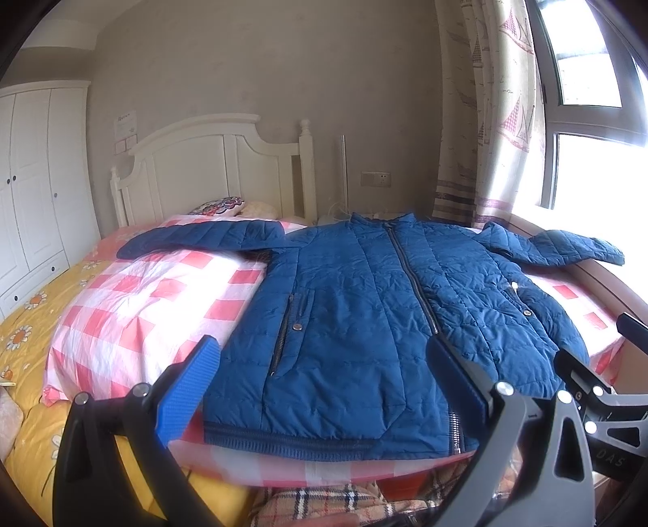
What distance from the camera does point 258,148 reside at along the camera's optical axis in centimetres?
125.6

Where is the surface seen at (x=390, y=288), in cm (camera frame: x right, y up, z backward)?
(10.2, -3.3, -37.1)

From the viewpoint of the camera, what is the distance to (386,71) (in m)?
1.056

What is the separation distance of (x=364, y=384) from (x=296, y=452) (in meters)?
0.089

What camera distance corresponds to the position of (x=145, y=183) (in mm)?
1344

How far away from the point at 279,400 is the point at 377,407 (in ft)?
0.290

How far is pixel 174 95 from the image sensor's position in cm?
112.5

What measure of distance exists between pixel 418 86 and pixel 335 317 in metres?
1.423

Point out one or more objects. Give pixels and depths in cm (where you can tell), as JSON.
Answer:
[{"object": "white wardrobe", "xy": [32, 194]}, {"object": "white headboard", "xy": [211, 165], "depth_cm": 129.9}, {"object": "blue quilted jacket", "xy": [356, 308], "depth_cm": 32.0}, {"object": "yellow flowered sheet", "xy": [35, 324]}, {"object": "pink-and-white checked quilt", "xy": [134, 308], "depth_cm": 31.5}]

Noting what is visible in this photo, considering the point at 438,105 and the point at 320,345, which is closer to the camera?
the point at 320,345

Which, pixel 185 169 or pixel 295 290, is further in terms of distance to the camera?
pixel 185 169

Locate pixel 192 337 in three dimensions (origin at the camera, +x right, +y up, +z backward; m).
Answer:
(-0.189, -0.103, -0.318)

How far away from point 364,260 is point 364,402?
0.309 meters

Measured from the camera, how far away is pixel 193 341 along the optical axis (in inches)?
12.22

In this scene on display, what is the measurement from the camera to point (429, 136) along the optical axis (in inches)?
47.39

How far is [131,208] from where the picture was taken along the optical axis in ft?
4.673

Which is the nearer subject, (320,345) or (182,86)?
(320,345)

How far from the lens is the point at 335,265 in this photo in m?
0.460
